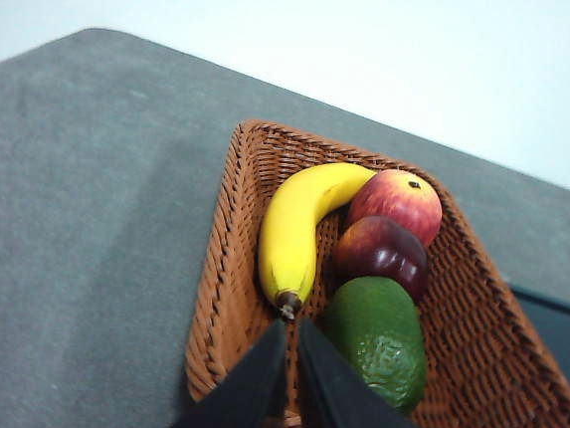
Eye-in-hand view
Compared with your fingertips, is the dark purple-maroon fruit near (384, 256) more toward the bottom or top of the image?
The dark purple-maroon fruit near (384, 256) is nearer the top of the image than the fingertips.

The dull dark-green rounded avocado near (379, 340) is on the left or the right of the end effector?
Easy: right.

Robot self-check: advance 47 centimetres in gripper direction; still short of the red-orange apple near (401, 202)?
No.

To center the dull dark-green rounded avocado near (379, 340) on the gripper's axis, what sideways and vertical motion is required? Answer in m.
Shift 0.042 metres right and 0.060 metres down.

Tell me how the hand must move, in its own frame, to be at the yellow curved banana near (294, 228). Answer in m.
It's 0.001 metres right, 0.034 metres down and 0.167 metres forward.

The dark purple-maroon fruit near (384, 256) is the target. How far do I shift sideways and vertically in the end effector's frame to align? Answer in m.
It's 0.058 metres right and 0.048 metres down.

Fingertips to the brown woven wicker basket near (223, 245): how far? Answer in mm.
Roughly 121 millimetres.

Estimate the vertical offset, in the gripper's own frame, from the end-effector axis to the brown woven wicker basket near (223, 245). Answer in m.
You'd move 0.023 metres down.

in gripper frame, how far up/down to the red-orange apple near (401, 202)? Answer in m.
In gripper coordinates, the vertical correction needed to align with the red-orange apple near (401, 202) is 0.031 metres down.

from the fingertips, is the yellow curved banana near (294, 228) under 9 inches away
Yes.

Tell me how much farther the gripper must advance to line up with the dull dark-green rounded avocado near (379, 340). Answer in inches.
Close to 3.2 inches.

